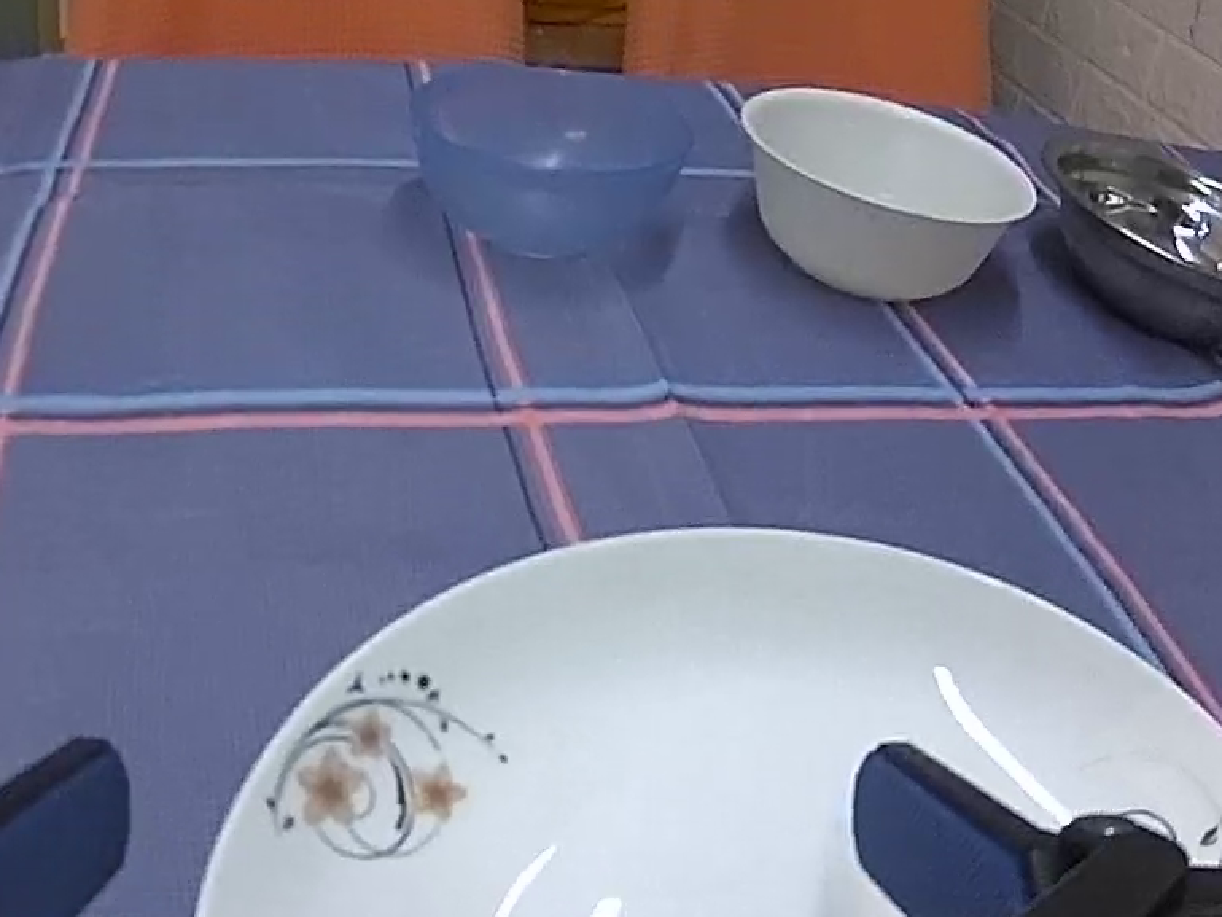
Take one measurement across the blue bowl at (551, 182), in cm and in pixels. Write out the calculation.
Actual size ≈ 9.2 cm
Opposite edges: (415, 150), (681, 179)
Size in pixels = sqrt((681 - 415)^2 + (179 - 150)^2) = 268 px
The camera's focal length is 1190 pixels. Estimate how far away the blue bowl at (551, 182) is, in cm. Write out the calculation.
Distance from the camera = focal length * actual size / size in pixels = 1190 * 9.2 / 268 = 40.9 cm
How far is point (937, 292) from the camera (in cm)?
42.0
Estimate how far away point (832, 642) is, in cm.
21.1
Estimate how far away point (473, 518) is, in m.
0.301
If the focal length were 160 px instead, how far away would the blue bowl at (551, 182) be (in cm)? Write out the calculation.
Distance from the camera = focal length * actual size / size in pixels = 160 * 9.2 / 268 = 5.5 cm
